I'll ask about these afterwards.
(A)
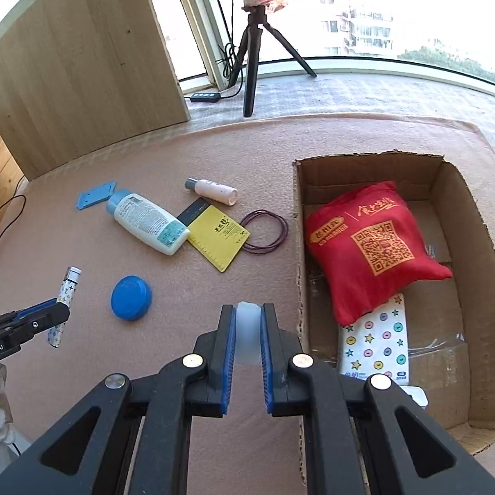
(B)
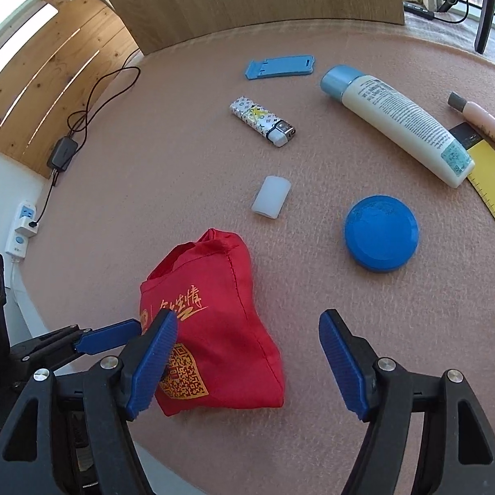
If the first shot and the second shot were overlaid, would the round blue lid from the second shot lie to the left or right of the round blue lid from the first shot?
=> right
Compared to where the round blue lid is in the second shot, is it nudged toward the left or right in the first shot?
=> left
